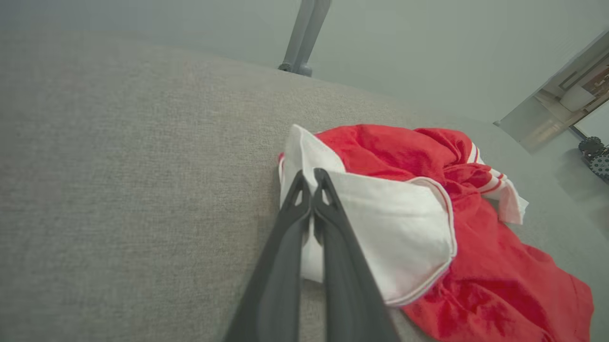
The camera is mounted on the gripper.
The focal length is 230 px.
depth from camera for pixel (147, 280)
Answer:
11.7cm.
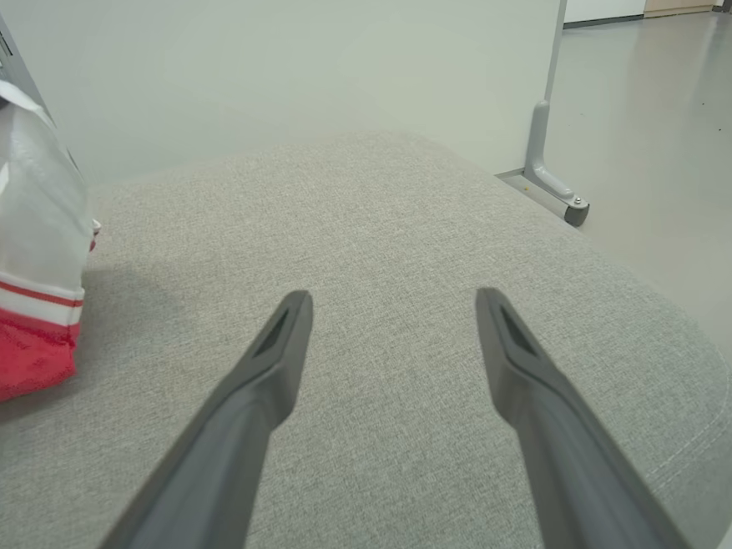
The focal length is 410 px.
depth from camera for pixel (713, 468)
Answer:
18.8cm.
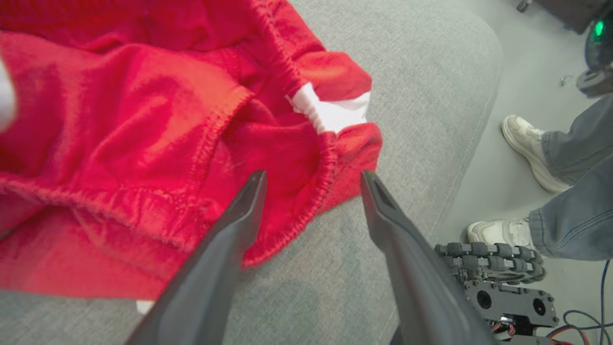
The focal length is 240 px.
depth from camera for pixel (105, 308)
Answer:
9.5cm.
